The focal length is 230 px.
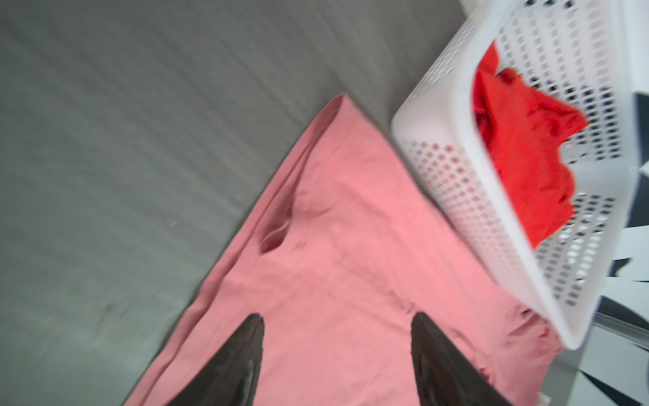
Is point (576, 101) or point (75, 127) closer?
point (75, 127)

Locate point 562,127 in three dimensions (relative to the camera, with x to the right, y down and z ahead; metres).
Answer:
(0.312, -0.093, 0.286)

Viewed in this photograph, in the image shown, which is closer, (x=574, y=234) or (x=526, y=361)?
(x=574, y=234)

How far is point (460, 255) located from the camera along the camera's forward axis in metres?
0.280

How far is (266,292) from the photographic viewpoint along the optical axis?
7.68 inches

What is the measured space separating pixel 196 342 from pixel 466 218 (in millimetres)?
255

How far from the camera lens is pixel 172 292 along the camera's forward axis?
0.546 feet

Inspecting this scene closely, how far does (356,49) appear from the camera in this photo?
20.7 cm

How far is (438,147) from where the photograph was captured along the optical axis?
17.3 cm

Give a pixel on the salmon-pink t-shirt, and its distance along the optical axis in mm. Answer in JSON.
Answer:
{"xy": [336, 230], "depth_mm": 215}

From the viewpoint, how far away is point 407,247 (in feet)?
0.844

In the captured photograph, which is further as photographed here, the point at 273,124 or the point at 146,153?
the point at 273,124

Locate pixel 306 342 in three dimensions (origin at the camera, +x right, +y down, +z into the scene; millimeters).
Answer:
(-16, 119, 217)

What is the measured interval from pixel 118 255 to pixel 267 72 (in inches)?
5.98

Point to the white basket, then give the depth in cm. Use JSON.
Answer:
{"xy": [443, 140], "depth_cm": 16.1}

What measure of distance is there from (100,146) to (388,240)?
0.768 ft

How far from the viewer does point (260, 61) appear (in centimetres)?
17.4

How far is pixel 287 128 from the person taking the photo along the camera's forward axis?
188 millimetres

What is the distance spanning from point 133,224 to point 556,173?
0.425m
